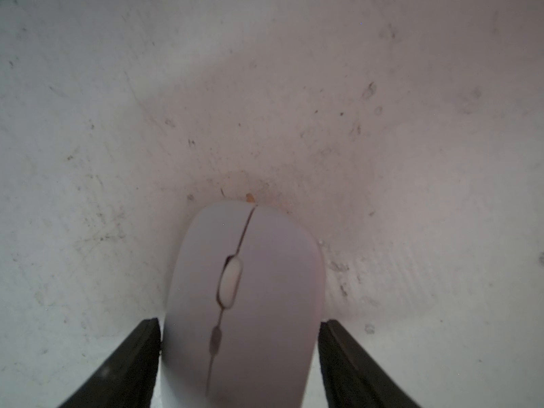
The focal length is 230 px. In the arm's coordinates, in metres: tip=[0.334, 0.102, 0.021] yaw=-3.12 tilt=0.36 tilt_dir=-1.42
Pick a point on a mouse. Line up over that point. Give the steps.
Mouse: pixel (210, 366)
Spot straight below the gripper: (245, 333)
Error right in the picture ≈ -0.011 m
Error up in the picture ≈ 0.002 m
Picture right, in the arm's axes = (cos(yaw), sin(yaw)) = (cos(-3.12), sin(-3.12)) = (-1.000, -0.022)
Picture up, in the arm's axes = (-sin(yaw), cos(yaw)) = (0.022, -1.000)
Move = error right × picture right + error up × picture up = -0.011 × (-1.000, -0.022) + 0.002 × (0.022, -1.000) = (0.011, -0.002) m
Target = tip + move = (0.334, 0.102) + (0.011, -0.002) = (0.345, 0.100) m
Distance to move = √(0.011² + (-0.002)²) = 0.011 m
Lined up before the move (within 0.02 m)? 0.011 < 0.02, so yes
